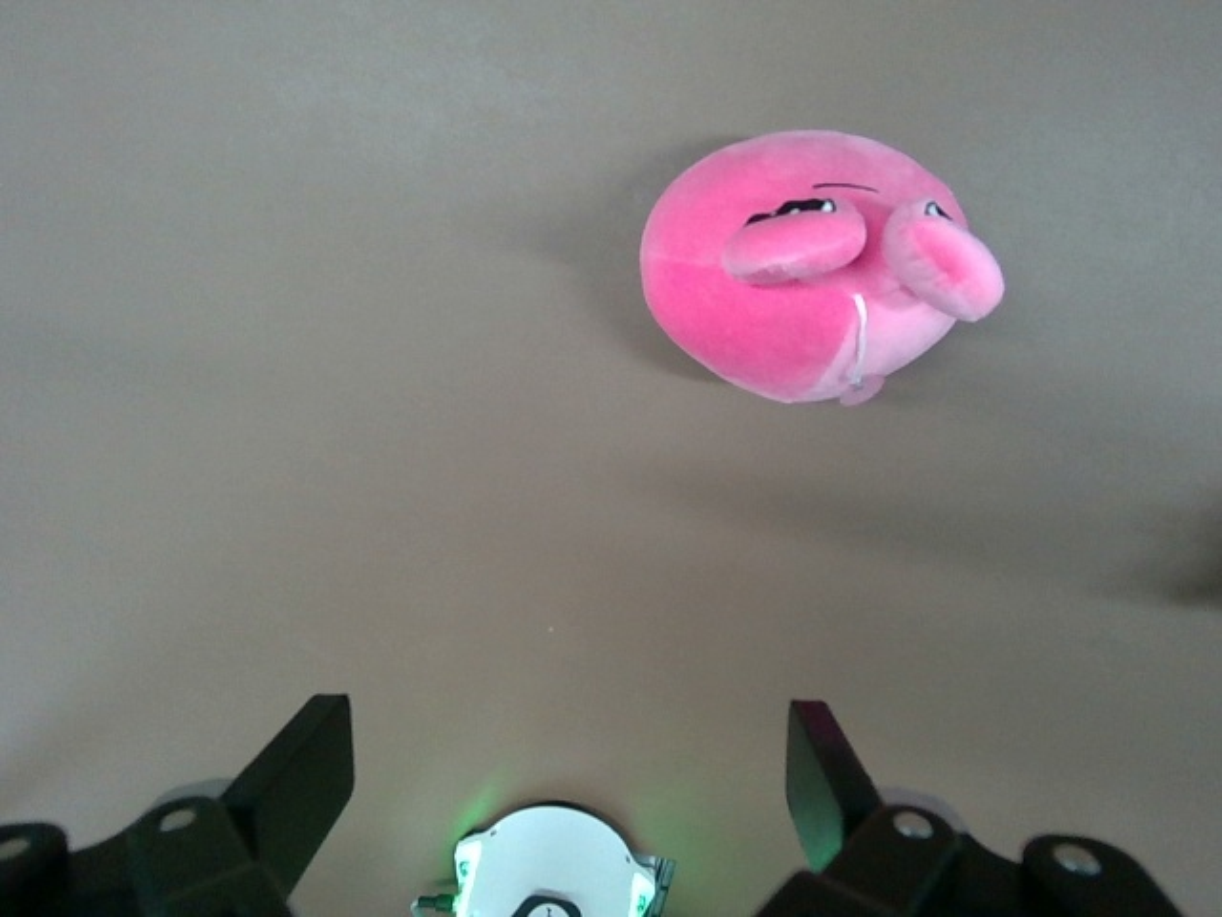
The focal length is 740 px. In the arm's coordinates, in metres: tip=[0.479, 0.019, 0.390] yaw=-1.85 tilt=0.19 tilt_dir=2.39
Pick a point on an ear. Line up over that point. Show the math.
Ear: pixel (930, 253)
Where the gripper would land: (648, 417)
Error right in the picture ≈ 0.130 m
Error up in the picture ≈ 0.107 m
Picture right, in the arm's axes = (cos(yaw), sin(yaw)) = (cos(-1.85), sin(-1.85)) = (-0.276, -0.961)
Picture up, in the arm's axes = (-sin(yaw), cos(yaw)) = (0.961, -0.276)
Move = error right * picture right + error up * picture up = 0.130 * (-0.276, -0.961) + 0.107 * (0.961, -0.276) = (0.067, -0.154) m
Goal = tip + move = (0.479, 0.019) + (0.067, -0.154) = (0.546, -0.135) m
Length of the move = sqrt(0.067^2 + (-0.154)^2) = 0.168 m
Lined up before the move (within 0.02 m)? 0.168 >= 0.02, so no
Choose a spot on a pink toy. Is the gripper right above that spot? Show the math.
Pink toy: pixel (808, 258)
Where the gripper would land: (648, 417)
Error right in the picture ≈ 0.077 m
Error up in the picture ≈ 0.105 m
Picture right, in the arm's axes = (cos(yaw), sin(yaw)) = (cos(-1.85), sin(-1.85)) = (-0.276, -0.961)
Picture up, in the arm's axes = (-sin(yaw), cos(yaw)) = (0.961, -0.276)
Move = error right * picture right + error up * picture up = 0.077 * (-0.276, -0.961) + 0.105 * (0.961, -0.276) = (0.080, -0.103) m
Goal = tip + move = (0.479, 0.019) + (0.080, -0.103) = (0.559, -0.084) m
Length of the move = sqrt(0.080^2 + (-0.103)^2) = 0.130 m
Lined up (within 0.02 m)? 0.130 >= 0.02, so no
